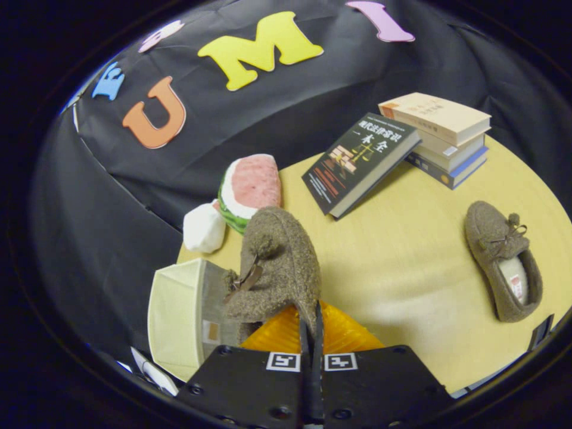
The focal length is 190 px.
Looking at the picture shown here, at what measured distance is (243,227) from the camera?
414 mm

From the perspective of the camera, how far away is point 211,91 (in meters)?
0.502

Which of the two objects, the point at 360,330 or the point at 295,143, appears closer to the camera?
the point at 360,330

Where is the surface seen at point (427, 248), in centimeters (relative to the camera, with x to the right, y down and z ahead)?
(23.3, 6.5, 25.2)

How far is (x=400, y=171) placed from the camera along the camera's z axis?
15.63 inches

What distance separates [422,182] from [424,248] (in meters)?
0.188

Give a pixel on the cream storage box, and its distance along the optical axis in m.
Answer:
(180, 309), 0.352 m

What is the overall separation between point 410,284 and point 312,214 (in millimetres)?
281

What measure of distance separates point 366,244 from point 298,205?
0.223 metres

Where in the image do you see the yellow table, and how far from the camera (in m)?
[408,263], 0.256 m

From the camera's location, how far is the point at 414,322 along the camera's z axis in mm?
185

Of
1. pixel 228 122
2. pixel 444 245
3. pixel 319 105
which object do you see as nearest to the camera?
pixel 444 245

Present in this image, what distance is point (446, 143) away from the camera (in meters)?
0.258

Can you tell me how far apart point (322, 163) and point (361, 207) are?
159 millimetres

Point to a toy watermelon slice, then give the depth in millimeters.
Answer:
[250, 187], 437 millimeters

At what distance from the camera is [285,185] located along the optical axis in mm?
594

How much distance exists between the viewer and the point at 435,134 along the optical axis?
11.05 inches

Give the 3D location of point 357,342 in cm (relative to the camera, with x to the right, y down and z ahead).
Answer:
(3.3, 7.7, 7.2)

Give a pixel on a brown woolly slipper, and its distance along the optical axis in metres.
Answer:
(278, 263), 0.145 metres

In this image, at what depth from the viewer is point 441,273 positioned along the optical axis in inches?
8.27

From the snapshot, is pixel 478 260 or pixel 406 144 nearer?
pixel 478 260
